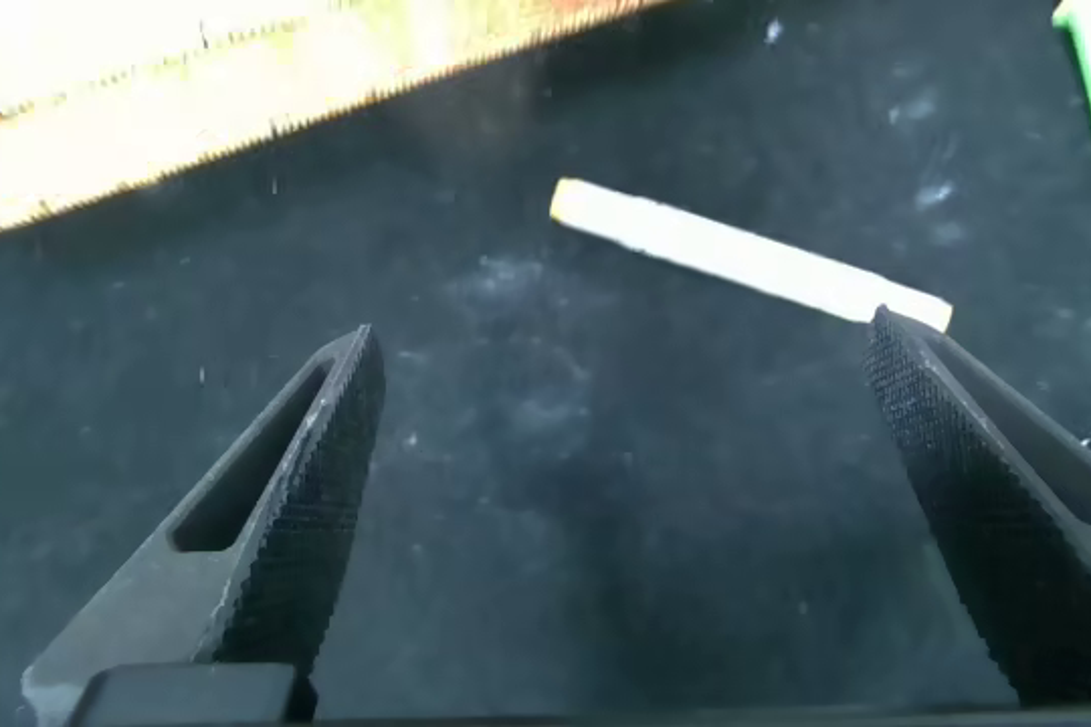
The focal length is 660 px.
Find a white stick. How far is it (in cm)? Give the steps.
Location: (639, 223)
Edge pixels: (553, 196), (945, 324)
Size in pixels = √((945 - 553)² + (324 - 196)²) = 412 px
Actual size ≈ 15.3 cm
Distance = focal length · actual size / size in pixels = 660 · 15.3 / 412 = 24.5 cm
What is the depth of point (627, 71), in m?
0.250
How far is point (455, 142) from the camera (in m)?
0.245
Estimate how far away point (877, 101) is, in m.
0.254
